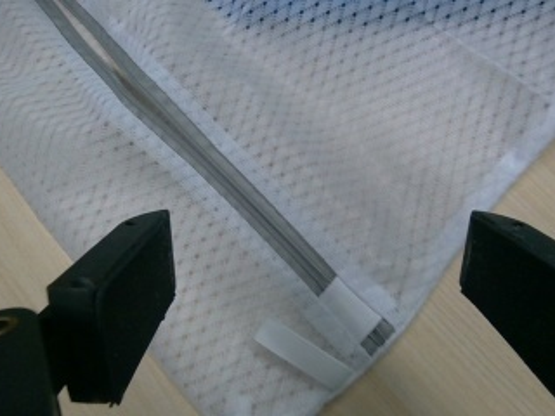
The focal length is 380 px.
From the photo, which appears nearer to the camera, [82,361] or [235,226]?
[82,361]

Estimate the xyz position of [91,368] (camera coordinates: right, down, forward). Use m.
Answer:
(-0.033, 0.028, 0.067)

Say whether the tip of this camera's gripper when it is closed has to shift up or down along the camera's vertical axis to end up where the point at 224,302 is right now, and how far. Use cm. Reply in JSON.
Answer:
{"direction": "down", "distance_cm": 3.3}

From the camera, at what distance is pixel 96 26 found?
0.202 meters

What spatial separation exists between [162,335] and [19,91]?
145 mm

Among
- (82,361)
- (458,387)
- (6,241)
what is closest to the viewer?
(82,361)

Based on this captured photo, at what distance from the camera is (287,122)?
0.585 feet

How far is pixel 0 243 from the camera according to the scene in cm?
17.3

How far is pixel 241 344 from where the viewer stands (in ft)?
0.504

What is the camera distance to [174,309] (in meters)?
0.158

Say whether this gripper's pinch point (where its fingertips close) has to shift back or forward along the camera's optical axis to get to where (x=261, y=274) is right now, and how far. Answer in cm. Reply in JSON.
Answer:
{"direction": "forward", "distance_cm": 4.8}

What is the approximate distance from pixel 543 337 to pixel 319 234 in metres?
0.098

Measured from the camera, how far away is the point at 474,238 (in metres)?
0.093

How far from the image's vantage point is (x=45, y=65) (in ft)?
0.643

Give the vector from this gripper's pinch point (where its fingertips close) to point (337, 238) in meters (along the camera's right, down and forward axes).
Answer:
(0.015, 0.007, 0.050)

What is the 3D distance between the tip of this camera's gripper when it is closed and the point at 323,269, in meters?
0.052

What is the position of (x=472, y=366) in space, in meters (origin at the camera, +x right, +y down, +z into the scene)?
(0.078, 0.064, 0.148)

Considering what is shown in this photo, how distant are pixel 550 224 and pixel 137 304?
0.169 metres

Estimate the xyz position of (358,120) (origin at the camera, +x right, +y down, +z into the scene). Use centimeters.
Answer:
(3.8, -4.1, 17.7)

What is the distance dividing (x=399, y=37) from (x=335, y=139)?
64mm

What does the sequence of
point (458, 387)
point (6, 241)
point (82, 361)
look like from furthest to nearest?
point (6, 241), point (458, 387), point (82, 361)

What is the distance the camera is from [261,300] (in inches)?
6.20

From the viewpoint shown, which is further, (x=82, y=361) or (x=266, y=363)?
(x=266, y=363)

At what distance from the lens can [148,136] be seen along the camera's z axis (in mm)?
180

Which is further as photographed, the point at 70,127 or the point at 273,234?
the point at 70,127

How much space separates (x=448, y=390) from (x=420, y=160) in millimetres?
97
